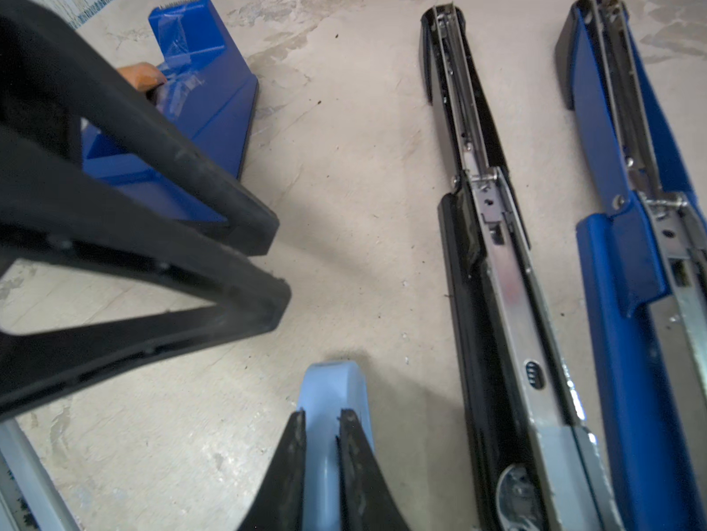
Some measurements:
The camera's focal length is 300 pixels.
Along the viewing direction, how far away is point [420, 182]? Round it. Relative to the camera, point [420, 182] sits at a depth of 0.19 m.
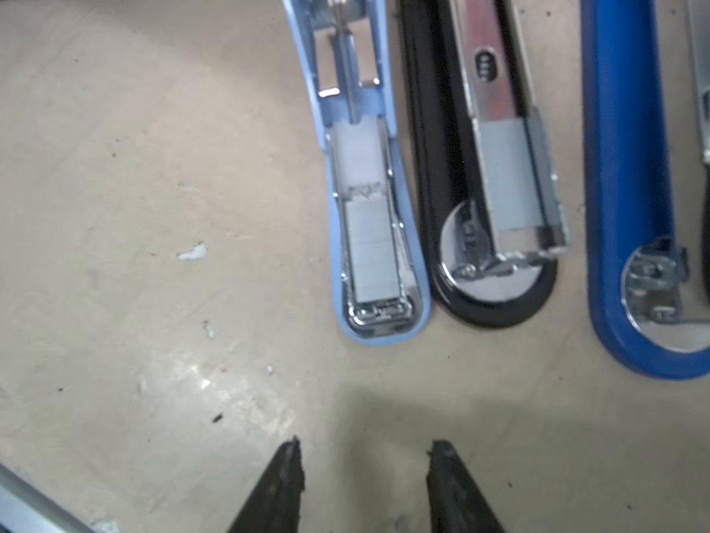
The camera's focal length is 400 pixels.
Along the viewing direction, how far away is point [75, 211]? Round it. Relative to the camera, point [75, 211] sits at a depth of 0.14 m.
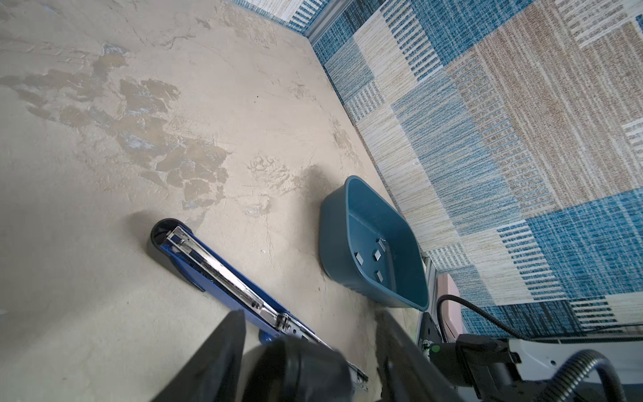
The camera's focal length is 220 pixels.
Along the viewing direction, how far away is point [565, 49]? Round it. Relative to the camera, point [565, 49] sits at a depth of 0.44 m.
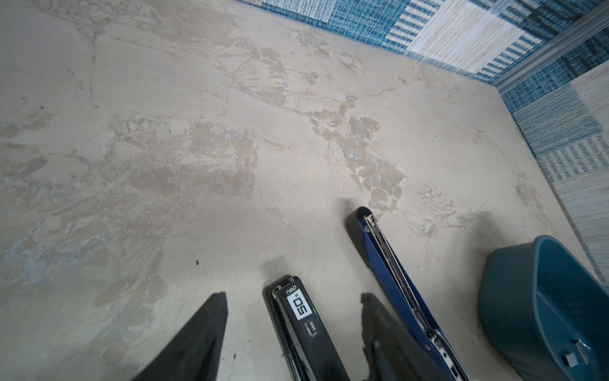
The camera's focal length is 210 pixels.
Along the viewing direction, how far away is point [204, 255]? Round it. Relative to the camera, point [204, 255] sits at a depth of 0.20 m.
